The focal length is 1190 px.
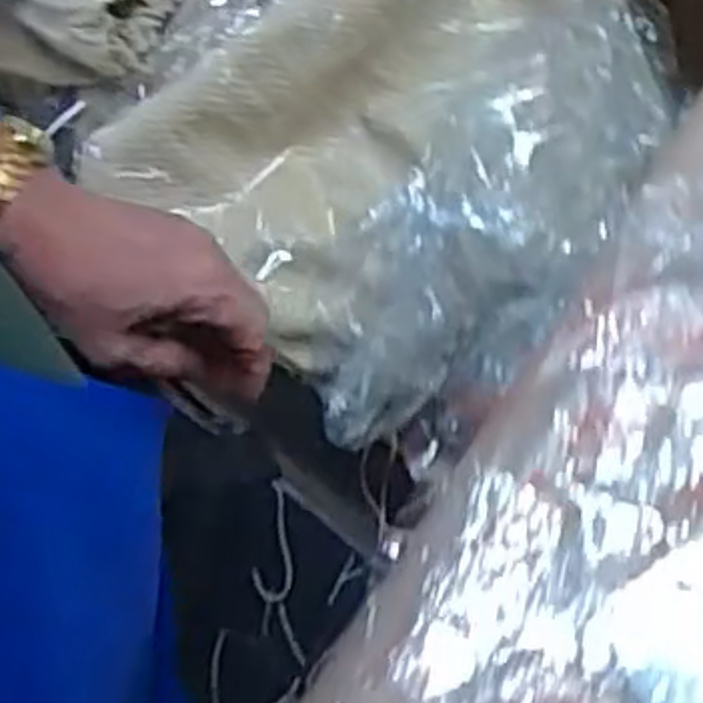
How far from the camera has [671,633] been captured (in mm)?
415

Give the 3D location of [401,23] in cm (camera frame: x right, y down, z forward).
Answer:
(2.7, -18.1, 64.3)

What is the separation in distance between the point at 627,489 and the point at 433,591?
78 mm

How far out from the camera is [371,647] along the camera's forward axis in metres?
0.42

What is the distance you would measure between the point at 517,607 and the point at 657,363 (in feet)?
0.33

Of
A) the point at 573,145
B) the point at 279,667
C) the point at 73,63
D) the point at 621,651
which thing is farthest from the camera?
the point at 73,63

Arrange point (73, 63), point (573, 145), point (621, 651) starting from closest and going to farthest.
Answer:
point (621, 651) < point (573, 145) < point (73, 63)

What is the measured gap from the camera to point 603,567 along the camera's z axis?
421 mm

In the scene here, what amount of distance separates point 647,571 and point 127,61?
43.3cm

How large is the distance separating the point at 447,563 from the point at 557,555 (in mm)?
39

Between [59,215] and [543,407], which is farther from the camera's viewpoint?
[59,215]

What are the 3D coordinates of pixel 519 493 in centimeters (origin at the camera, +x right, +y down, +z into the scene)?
(6.1, 5.1, 43.6)

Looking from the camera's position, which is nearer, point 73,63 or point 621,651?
point 621,651

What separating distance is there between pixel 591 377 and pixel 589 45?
0.876ft

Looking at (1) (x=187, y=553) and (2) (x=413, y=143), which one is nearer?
(1) (x=187, y=553)

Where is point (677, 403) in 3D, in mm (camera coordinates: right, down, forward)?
(120, 19, 432)

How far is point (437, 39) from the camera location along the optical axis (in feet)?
2.13

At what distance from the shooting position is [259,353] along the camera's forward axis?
564 millimetres

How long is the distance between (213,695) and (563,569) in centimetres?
17.0

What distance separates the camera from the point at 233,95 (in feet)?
2.15

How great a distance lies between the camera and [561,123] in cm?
63.0

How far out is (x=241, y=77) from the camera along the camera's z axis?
64.9 centimetres

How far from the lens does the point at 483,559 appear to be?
1.405 feet
